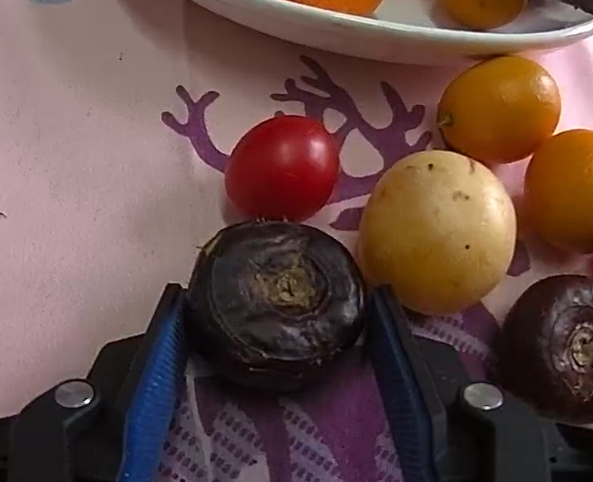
How far is the surface at (162, 2) away from the surface at (230, 177)?
[A] 11 cm [B] 22 cm [C] 46 cm [D] 5 cm
[A] 11 cm
What is the distance between the surface at (93, 303) and the surface at (52, 198), measured point to point?
[A] 4 cm [B] 2 cm [C] 7 cm
[A] 4 cm
Quick one: depth of the surface at (230, 177)?
[A] 21 cm [B] 13 cm [C] 8 cm
[B] 13 cm
Tell me the distance from the camera to the surface at (52, 198).
[A] 9 cm [B] 14 cm
[B] 14 cm
Need depth of the surface at (144, 235) from the camera.
[A] 24 cm [B] 14 cm
[B] 14 cm
Can you measure the surface at (472, 456) to the surface at (144, 235)?
[A] 17 cm [B] 10 cm
[B] 10 cm
